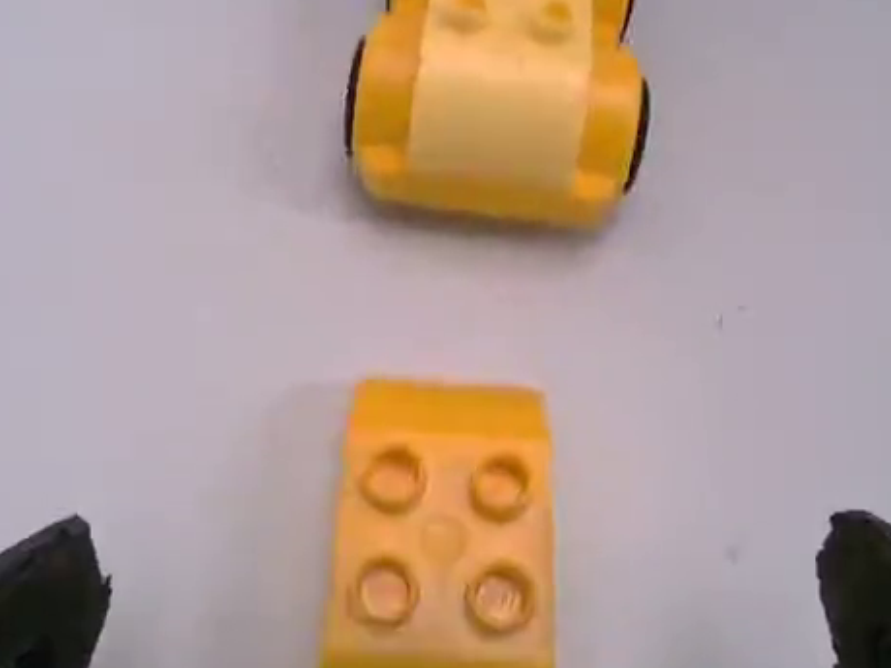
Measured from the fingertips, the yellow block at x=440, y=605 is 0.013 m away.
